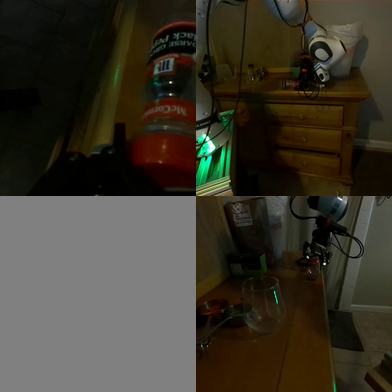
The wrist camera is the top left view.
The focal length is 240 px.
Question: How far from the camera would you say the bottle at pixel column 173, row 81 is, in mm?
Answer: ~149 millimetres

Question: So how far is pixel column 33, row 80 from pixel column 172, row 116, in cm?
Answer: ~105 centimetres

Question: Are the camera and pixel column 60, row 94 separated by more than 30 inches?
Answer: Yes

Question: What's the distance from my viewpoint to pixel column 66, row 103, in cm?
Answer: ~111 centimetres

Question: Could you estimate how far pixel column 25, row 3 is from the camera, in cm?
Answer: ~133 centimetres

